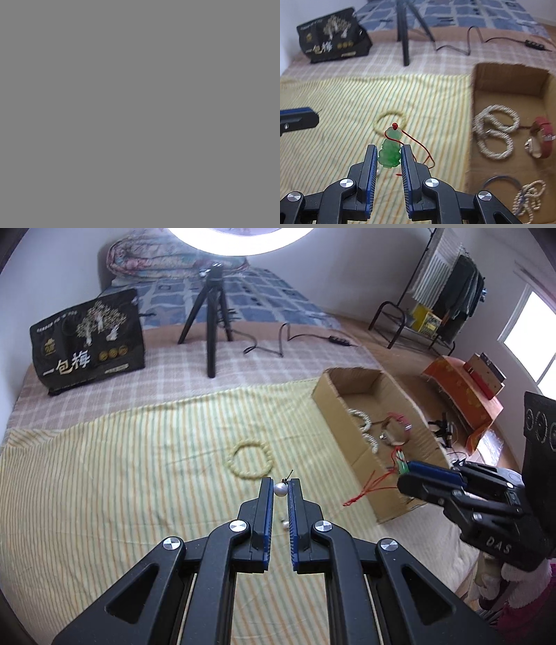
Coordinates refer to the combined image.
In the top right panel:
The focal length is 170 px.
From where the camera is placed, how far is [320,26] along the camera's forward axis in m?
0.419

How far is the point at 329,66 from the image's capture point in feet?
1.536

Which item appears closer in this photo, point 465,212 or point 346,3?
point 465,212

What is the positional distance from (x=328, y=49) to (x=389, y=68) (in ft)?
0.729

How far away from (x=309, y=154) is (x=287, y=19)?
0.582 m

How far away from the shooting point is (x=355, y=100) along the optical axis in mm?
356

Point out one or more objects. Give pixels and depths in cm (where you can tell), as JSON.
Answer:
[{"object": "blue ring", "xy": [502, 181]}, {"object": "red cord", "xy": [421, 147]}, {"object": "green jade pendant", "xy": [390, 154], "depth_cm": 12.1}, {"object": "red bracelet", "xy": [544, 140]}, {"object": "open cardboard box", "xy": [475, 110]}]

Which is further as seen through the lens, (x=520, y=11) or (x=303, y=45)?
(x=520, y=11)

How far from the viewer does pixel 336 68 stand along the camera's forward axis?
1.486 ft

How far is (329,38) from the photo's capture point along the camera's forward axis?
0.442 metres

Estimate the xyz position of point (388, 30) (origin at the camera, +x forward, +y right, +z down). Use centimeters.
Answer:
(57.2, -10.1, -29.6)

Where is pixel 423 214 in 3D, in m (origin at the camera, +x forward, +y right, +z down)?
(0.071, 0.004, 0.048)

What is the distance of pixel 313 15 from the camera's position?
0.604 metres

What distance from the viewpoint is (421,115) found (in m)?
0.310

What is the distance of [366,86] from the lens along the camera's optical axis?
1.261ft

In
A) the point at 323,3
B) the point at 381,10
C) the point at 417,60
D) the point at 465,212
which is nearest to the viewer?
the point at 465,212

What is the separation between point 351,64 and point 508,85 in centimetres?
40.6

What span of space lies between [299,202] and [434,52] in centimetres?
43.8
